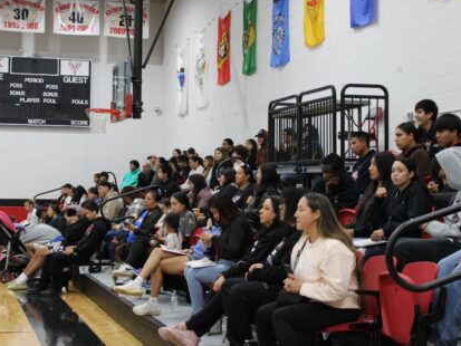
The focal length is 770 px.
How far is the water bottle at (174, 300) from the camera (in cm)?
713.3
